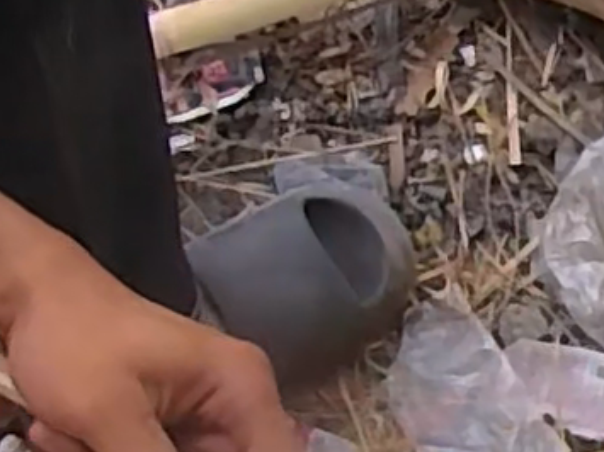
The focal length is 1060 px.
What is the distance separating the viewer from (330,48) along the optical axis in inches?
31.86

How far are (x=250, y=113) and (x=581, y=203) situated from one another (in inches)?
10.10

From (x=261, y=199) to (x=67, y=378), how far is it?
448 mm

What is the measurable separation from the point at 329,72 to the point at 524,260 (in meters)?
0.207

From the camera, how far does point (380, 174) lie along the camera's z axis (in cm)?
78.9

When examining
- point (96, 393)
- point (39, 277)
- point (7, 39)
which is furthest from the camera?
point (7, 39)

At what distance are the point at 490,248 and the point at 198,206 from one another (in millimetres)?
222

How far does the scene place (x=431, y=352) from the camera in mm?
755

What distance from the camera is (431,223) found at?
791mm

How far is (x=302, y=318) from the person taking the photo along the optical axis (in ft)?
2.476

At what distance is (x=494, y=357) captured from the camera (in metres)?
0.732

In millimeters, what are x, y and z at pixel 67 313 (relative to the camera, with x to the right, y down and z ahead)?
(-85, 32, 386)

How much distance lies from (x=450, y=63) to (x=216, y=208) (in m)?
0.210

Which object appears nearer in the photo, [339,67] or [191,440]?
[191,440]

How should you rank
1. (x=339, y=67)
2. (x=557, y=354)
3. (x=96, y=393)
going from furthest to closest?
(x=339, y=67), (x=557, y=354), (x=96, y=393)

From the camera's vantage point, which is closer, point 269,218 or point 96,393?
point 96,393

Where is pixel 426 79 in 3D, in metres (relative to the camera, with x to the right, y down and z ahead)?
(0.095, -0.112, 0.802)

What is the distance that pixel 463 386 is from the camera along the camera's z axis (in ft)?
2.403

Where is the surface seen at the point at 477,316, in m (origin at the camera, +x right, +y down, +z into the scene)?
(0.125, 0.065, 0.751)

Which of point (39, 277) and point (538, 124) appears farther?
point (538, 124)

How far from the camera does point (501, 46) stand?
80.3 centimetres

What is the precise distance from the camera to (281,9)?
0.782 m

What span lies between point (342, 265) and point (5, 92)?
0.970ft
